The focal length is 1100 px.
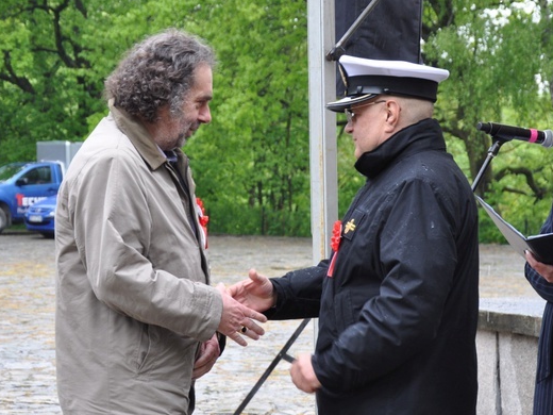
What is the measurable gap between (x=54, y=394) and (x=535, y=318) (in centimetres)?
383

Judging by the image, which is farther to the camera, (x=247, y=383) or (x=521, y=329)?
(x=247, y=383)

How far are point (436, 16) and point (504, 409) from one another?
71.7ft

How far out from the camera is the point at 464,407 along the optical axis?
10.1ft

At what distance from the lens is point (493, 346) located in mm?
6741

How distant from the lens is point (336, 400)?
10.2ft

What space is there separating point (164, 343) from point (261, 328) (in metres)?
0.39

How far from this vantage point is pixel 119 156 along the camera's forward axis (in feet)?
10.7

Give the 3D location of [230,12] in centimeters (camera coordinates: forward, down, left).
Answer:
(2788, -493, 117)

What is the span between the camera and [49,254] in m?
21.9

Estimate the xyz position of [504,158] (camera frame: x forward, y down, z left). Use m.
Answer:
(33.85, -1.52, -7.03)

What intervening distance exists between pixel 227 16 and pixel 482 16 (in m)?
6.77

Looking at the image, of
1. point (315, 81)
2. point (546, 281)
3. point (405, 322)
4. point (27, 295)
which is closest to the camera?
point (405, 322)

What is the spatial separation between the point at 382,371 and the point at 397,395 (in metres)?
0.11

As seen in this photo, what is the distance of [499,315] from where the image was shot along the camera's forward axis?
21.8ft

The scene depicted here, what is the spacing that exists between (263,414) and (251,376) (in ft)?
4.97

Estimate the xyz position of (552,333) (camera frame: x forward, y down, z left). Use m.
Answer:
(3.77, 0.43, -0.95)

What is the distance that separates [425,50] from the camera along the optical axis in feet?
83.2

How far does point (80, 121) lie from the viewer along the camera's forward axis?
34.4 meters

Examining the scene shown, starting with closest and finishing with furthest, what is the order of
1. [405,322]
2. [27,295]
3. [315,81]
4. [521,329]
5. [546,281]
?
[405,322] < [546,281] < [315,81] < [521,329] < [27,295]

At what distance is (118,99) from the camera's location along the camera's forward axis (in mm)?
3483

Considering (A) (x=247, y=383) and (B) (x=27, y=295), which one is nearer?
(A) (x=247, y=383)
